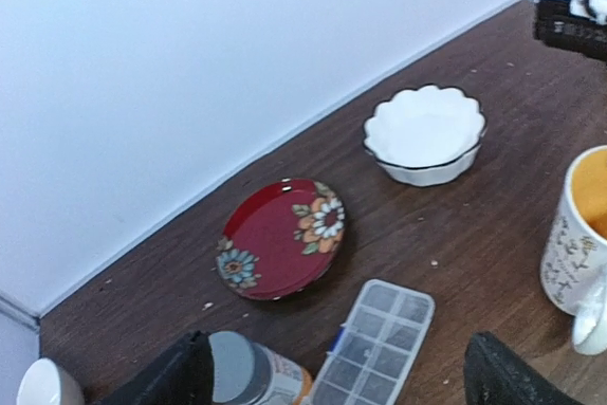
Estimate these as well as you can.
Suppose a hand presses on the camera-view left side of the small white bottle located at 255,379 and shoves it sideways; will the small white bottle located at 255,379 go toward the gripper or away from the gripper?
Toward the gripper.
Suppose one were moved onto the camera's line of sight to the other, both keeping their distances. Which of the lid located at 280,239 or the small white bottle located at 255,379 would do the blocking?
The small white bottle.
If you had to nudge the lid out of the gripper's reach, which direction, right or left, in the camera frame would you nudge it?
Left.
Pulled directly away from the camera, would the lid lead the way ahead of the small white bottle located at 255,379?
Yes.
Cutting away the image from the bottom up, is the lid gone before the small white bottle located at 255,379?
No.
